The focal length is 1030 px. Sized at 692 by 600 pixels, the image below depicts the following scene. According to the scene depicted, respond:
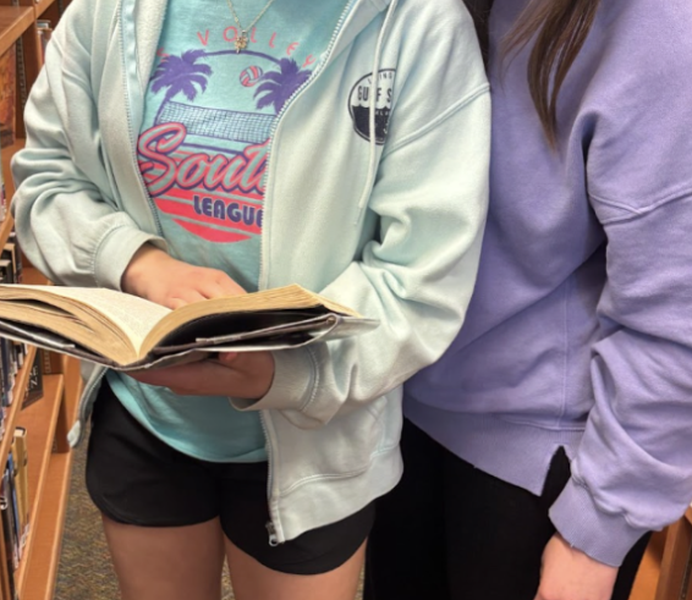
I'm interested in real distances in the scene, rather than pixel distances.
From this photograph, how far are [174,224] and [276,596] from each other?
46 cm

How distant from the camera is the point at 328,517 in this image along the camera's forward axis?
1.20 m

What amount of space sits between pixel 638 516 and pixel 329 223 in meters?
0.48

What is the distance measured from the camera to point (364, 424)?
1.19 meters

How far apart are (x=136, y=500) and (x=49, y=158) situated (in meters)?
0.42

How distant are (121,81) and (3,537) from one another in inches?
35.3

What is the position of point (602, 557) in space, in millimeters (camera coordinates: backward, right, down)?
(-1184, 297, 300)

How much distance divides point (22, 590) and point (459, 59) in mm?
1777

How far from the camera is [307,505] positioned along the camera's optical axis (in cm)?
118

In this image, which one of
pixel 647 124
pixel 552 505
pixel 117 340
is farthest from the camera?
pixel 552 505

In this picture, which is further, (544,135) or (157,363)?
(544,135)

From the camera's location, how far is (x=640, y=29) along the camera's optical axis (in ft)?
3.43

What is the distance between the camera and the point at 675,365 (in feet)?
3.59

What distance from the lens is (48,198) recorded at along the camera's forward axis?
3.99 ft

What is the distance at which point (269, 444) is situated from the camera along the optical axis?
3.81ft

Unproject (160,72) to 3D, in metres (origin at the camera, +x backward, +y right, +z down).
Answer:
(-1.15, -0.20, -0.25)

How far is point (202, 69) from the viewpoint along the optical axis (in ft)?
3.72

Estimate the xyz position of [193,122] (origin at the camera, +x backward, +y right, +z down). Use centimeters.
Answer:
(-112, -16, -19)

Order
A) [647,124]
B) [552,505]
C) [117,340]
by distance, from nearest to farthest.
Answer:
1. [117,340]
2. [647,124]
3. [552,505]

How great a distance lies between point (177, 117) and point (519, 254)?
1.35 feet

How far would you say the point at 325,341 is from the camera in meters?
1.03

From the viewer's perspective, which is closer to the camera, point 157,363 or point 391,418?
point 157,363
